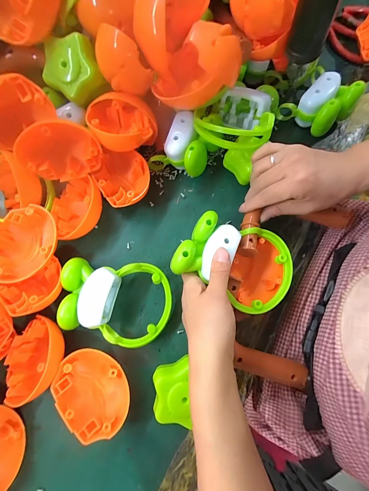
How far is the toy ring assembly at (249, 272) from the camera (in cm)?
28.6
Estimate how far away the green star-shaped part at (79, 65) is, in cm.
27.7
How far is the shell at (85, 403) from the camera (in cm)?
28.0
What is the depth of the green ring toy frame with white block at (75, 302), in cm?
29.4
